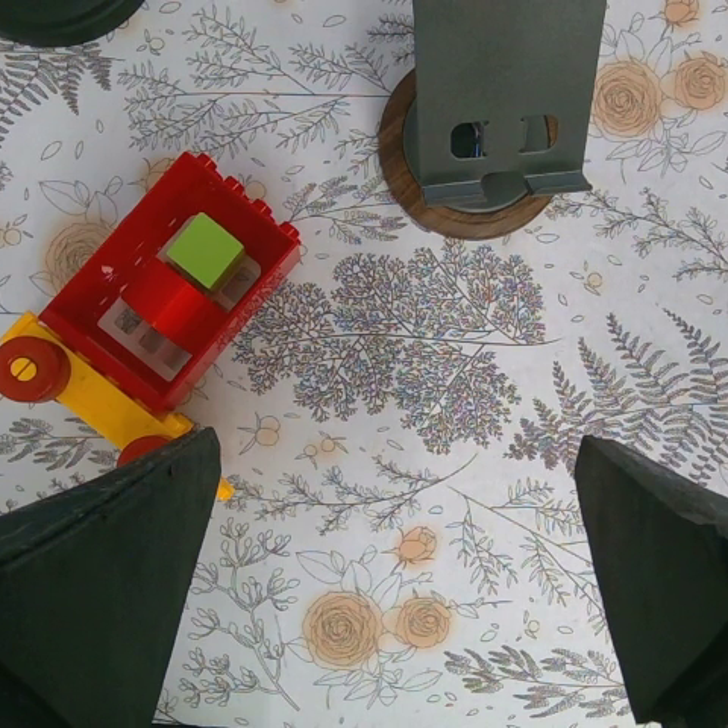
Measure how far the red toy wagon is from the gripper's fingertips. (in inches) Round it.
About 8 inches
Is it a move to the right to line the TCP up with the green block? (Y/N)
N
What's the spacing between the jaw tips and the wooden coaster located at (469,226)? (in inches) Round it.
About 8 inches
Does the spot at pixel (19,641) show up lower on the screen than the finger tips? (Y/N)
Y
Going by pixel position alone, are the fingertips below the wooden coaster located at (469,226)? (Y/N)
Y
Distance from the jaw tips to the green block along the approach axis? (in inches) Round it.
About 6 inches
